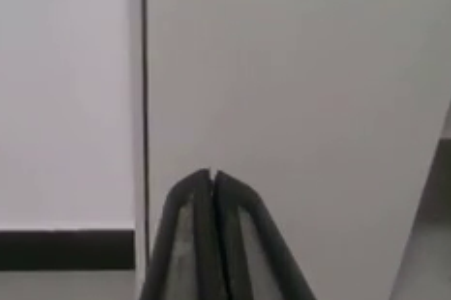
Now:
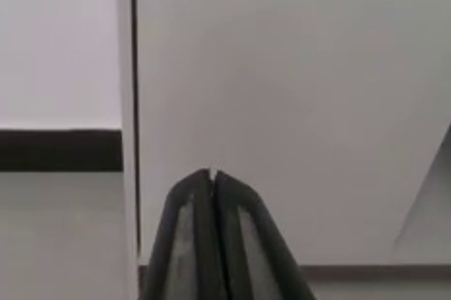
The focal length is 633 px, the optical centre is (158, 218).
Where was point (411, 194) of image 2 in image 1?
[395, 269]
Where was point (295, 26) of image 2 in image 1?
[282, 120]
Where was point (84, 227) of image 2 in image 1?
out of view
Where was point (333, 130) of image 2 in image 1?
[321, 210]
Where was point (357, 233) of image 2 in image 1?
out of view
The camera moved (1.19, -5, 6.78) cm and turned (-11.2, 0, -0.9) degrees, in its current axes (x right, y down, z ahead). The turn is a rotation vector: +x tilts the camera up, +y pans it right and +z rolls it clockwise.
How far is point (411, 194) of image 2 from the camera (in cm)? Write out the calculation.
Match in image 1: (395, 269)
Lens distortion: small
Corrected for the turn = (395, 269) rotated by (11.2, 0, 0.9) degrees = (396, 149)
Parallax in y = 149 - 194 = -45 px
Pixels from centre = 149 - 218 = -69 px
Depth = (focal length · move down - pixels from centre · move ahead) / parallax = (633 · (-5) - (-69) · 6.78) / (-45) = (-3165 - (-467.82)) / (-45) = -2697.18 / (-45) = 59.9 cm
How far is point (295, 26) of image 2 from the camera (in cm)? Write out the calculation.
Match in image 1: (282, 120)
Lens distortion: small
Corrected for the turn = (282, 120) rotated by (11.2, 0, 0.9) degrees = (291, -10)
Parallax in y = -10 - 26 = -36 px
Pixels from centre = -10 - 218 = -228 px
Depth = (focal length · move down - pixels from centre · move ahead) / parallax = (633 · (-5) - (-228) · 6.78) / (-36) = (-3165 - (-1545.84)) / (-36) = -1619.16 / (-36) = 45.0 cm
